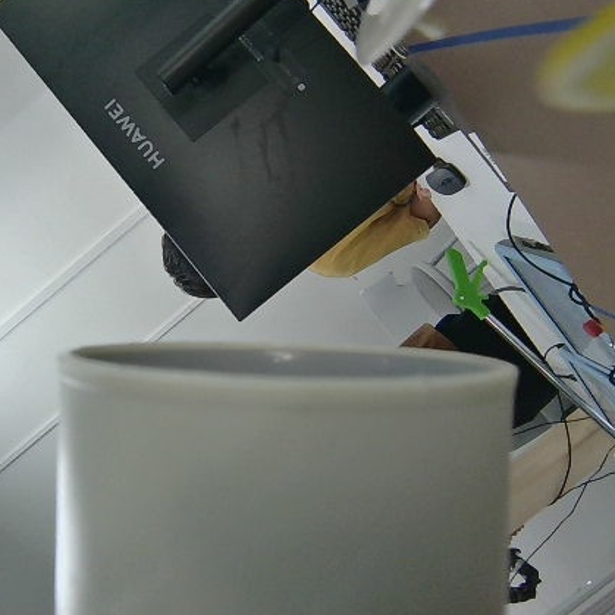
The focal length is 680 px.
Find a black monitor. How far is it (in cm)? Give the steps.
Position in the image: (260, 162)
Edges: (113, 167), (307, 8)
Span in pixels = √((307 − 113)² + (167 − 8)²) = 251 px
Real span ≈ 31.4 cm
Distance from the camera = focal length × real span ÷ span in pixels = 680 × 31.4 ÷ 251 = 85.1 cm
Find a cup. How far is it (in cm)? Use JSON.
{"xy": [254, 490], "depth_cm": 12.0}
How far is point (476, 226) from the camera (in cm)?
138.3
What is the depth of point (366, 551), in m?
0.12
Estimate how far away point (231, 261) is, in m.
0.84
